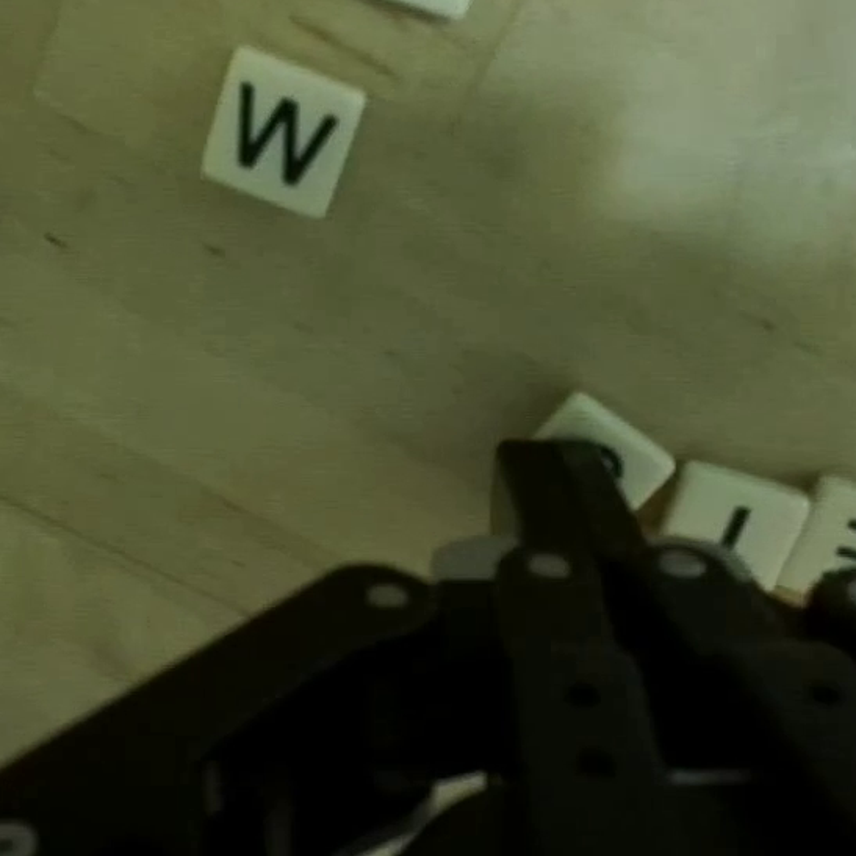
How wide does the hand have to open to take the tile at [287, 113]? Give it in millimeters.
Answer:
19 mm
